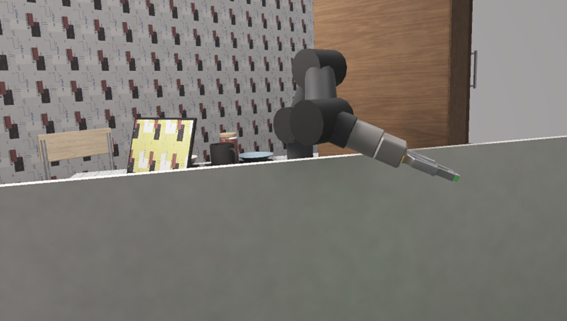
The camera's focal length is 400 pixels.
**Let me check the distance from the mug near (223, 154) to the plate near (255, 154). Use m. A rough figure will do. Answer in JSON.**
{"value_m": 0.3}

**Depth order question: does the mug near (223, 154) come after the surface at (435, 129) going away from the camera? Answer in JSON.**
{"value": true}

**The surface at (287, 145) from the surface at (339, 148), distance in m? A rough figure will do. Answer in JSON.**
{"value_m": 0.3}

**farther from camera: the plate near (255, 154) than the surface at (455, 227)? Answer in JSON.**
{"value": true}

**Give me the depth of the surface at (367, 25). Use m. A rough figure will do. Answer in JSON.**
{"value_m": 1.3}

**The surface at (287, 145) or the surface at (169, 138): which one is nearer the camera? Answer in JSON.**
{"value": "surface at (287, 145)"}

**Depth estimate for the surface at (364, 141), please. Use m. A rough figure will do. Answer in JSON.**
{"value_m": 0.9}

